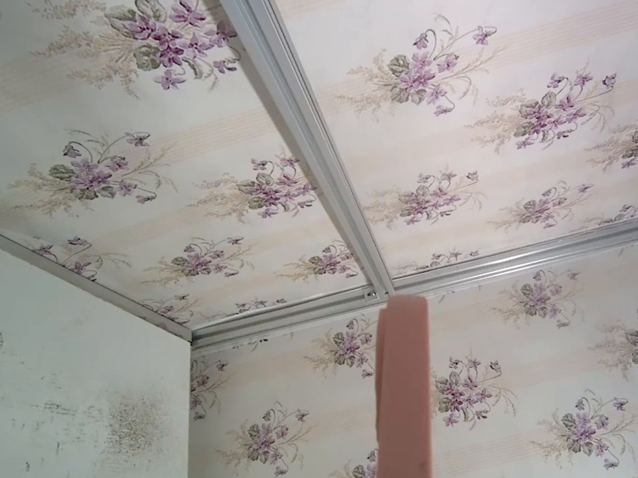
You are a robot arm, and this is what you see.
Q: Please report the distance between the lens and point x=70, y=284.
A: around 26.1 in
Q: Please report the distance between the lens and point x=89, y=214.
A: around 24.4 in
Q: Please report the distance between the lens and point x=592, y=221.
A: around 29.8 in
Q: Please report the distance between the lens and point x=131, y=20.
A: around 17.0 in
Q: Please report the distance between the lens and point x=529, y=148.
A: around 23.8 in
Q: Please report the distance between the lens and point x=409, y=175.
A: around 24.9 in
